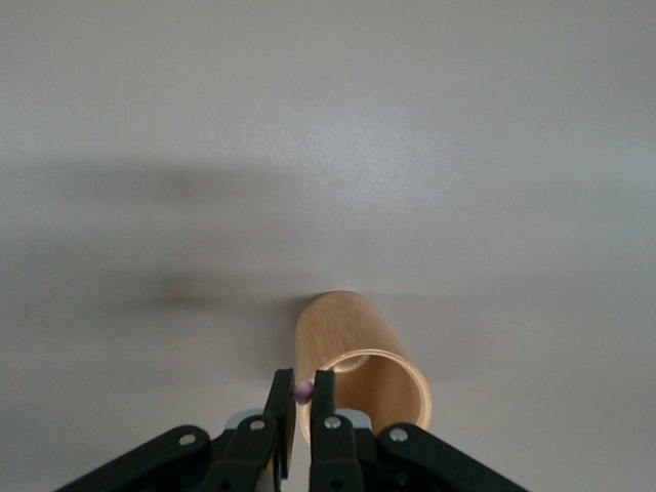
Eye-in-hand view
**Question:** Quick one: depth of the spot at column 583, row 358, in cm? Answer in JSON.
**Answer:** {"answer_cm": 39.8}

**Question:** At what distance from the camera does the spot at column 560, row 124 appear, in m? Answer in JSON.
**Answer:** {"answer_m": 0.348}

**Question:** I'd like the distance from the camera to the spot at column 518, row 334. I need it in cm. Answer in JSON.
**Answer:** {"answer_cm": 38.3}

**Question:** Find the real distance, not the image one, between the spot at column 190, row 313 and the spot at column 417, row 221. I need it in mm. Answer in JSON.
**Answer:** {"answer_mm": 211}

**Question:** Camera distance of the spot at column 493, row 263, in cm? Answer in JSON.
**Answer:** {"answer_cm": 36.5}

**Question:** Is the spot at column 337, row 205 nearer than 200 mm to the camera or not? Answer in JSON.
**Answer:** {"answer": false}

